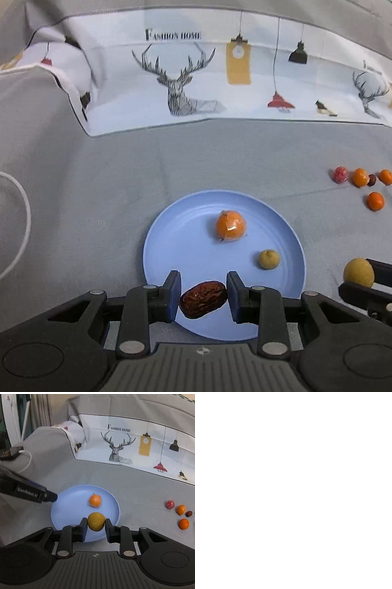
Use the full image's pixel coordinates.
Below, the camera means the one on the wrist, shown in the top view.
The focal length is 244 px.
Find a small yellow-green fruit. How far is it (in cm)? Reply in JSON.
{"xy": [269, 259], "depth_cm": 29.1}
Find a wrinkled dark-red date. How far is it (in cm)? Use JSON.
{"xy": [203, 299], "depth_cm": 12.5}
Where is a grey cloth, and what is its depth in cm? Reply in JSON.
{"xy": [114, 170], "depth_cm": 36.8}
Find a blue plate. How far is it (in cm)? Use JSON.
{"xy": [173, 242], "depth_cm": 30.3}
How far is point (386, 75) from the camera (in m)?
0.539
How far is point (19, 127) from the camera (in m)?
0.211
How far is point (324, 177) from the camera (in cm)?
41.8
